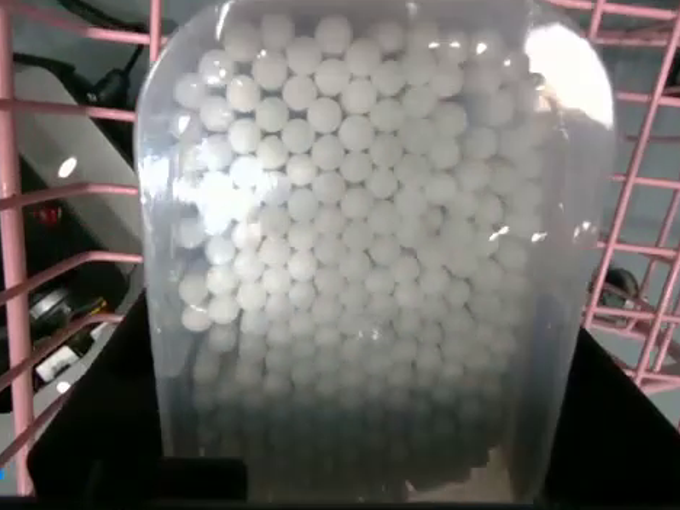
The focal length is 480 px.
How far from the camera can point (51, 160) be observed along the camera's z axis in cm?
54.4

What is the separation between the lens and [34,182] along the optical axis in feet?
1.85

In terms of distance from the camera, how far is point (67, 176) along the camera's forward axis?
1.814ft

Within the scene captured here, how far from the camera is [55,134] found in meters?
0.54

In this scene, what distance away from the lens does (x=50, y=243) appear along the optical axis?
1.780 ft

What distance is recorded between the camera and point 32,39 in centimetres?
65.9

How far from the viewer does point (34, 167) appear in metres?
0.55

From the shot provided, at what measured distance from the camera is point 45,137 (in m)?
0.54
